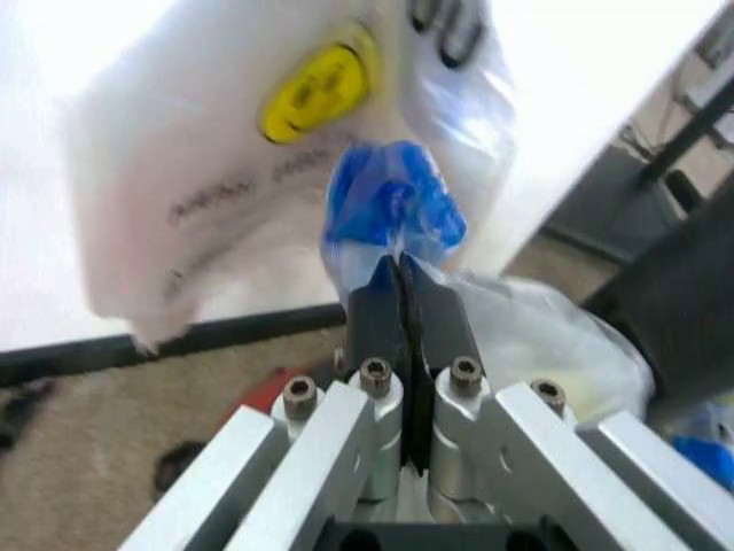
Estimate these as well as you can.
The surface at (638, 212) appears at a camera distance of 114.4 centimetres.
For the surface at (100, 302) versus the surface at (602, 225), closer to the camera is the surface at (100, 302).
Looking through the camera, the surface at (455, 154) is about 27.0 centimetres away.
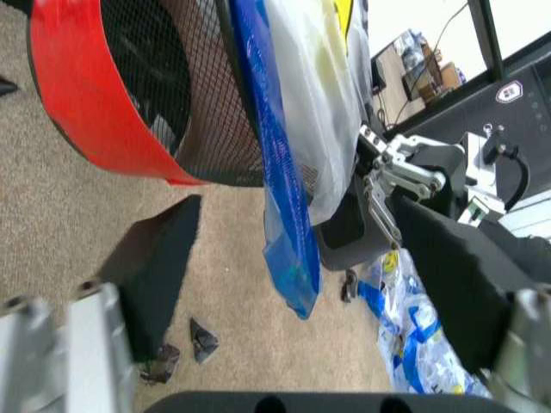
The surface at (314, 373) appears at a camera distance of 70.4 centimetres.
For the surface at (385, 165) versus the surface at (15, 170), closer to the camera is the surface at (385, 165).
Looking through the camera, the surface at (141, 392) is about 41.4 centimetres away.
